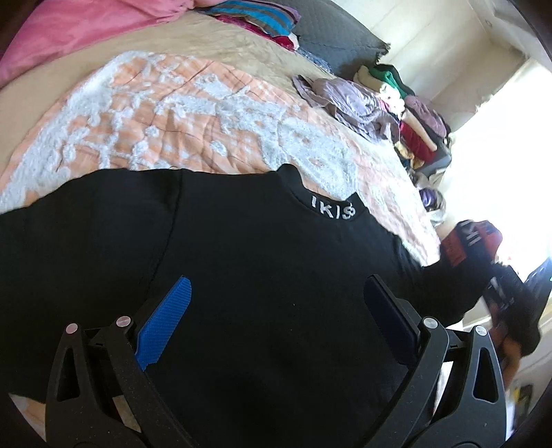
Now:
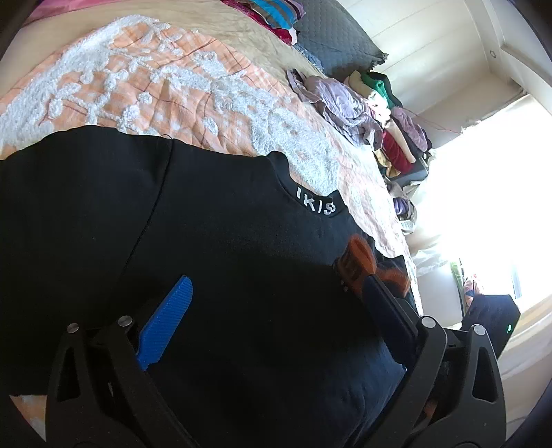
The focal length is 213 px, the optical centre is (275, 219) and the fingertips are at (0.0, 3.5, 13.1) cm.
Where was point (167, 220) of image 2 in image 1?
[182, 245]
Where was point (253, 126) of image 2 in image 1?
[262, 141]
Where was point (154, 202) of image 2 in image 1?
[168, 231]
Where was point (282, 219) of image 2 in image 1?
[299, 230]
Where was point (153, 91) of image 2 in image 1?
[159, 123]
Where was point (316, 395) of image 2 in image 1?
[339, 399]
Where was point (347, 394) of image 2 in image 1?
[374, 397]
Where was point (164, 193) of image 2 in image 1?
[178, 220]
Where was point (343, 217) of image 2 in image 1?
[364, 219]
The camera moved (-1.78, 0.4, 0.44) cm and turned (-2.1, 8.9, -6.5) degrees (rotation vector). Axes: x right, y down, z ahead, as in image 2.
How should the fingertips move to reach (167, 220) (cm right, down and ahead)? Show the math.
Same point in image 1: (182, 245)
Lens distortion: small
With the camera's turn undone = (182, 245) rotated by (2.1, -8.9, 6.5) degrees = (138, 225)
Disparity in x = 138 - 167 = -29 px
Pixels from centre = 138 - 275 = -137 px
Depth = (focal length * move right - pixels from centre * move ahead) / disparity = (213 * (-1.78) - (-137) * 0.44) / (-29) = (-379.14 - (-60.28)) / (-29) = -318.86 / (-29) = 11.0 cm
Right of the camera ~ -6.2 cm
Down from the camera ~ 0.1 cm
Offset = (right, down, depth) - fingertips = (-6.2, 0.1, 11.0) - (0.0, 3.5, 13.1) = (-6.2, -3.4, -2.1) cm
Would closing now pinch that exact spot? no
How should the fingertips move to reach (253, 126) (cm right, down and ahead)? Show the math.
Same point in image 1: (262, 141)
Lens distortion: too large to triangulate
Estimated depth ~ 26.4 cm
Right of the camera ~ -3.0 cm
Down from the camera ~ -12.4 cm
Offset = (right, down, depth) - fingertips = (-3.0, -12.4, 26.4) - (0.0, 3.5, 13.1) = (-3.0, -15.9, 13.3) cm
Would closing now pinch that exact spot? no
